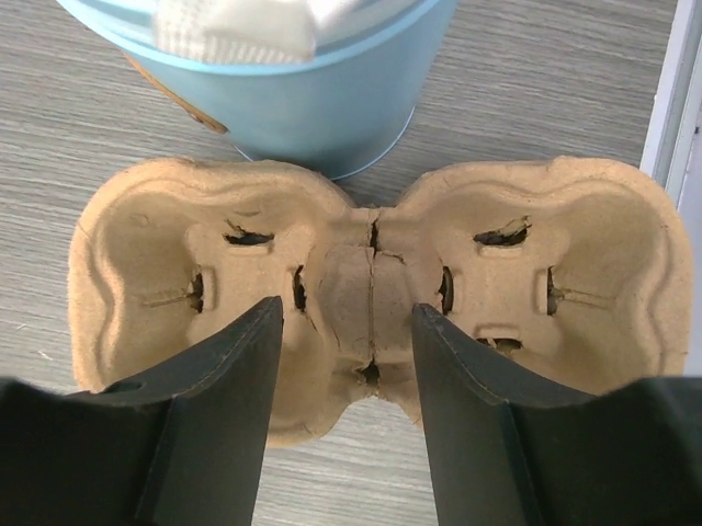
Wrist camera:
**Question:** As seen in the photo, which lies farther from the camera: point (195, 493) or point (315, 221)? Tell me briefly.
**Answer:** Point (315, 221), I'd say.

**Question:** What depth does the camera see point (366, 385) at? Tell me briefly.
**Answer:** Close to 6.0 inches.

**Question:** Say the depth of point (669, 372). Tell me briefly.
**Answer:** About 5.7 inches.

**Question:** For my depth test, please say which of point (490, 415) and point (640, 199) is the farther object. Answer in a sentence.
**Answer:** It's point (640, 199).

